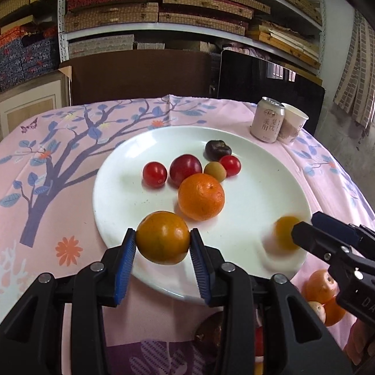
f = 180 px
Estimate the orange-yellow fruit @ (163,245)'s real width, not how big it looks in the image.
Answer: About 3.4 cm, judging by the image.
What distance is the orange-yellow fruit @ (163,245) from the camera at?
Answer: 10.1 cm.
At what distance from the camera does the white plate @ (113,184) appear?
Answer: Estimated at 18.9 cm.
